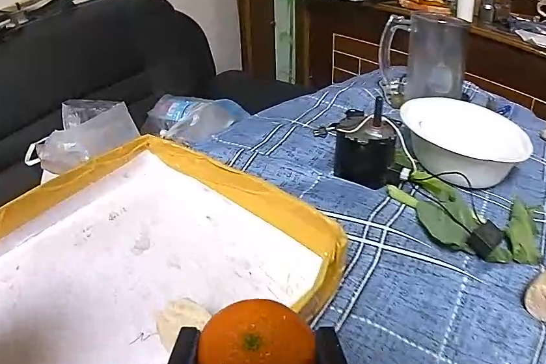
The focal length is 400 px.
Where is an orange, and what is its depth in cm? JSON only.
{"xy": [257, 351], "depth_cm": 9.5}
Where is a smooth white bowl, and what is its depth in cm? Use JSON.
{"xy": [463, 137], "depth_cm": 40.2}
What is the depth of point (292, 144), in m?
0.428
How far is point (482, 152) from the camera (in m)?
0.387
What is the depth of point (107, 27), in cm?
92.0
